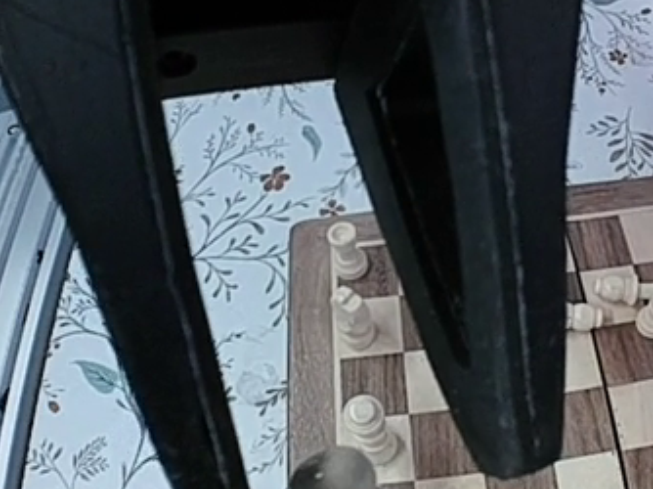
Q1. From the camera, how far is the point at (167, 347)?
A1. Approx. 5.8 cm

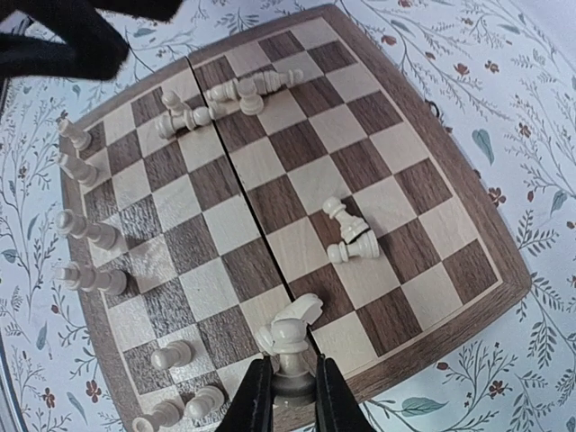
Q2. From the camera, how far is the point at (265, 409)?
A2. Approx. 6.4 cm

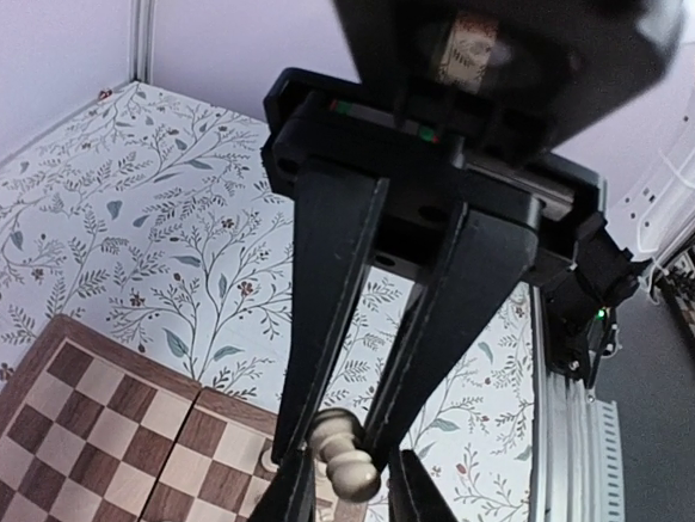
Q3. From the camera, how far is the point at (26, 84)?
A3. Approx. 40.4 cm

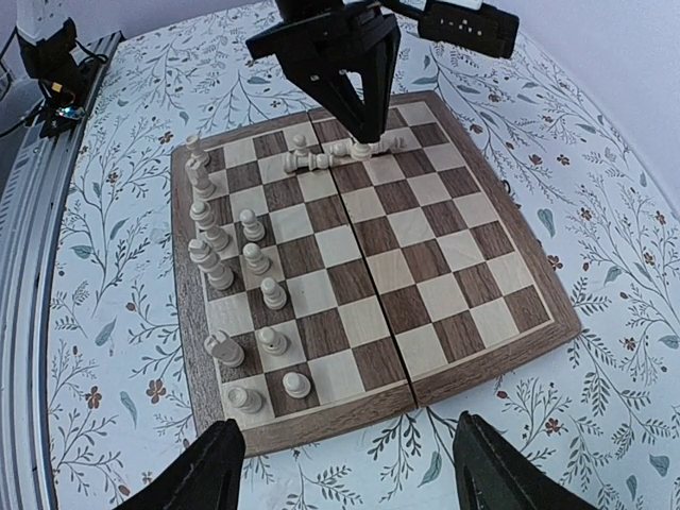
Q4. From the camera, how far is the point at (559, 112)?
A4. Approx. 38.9 cm

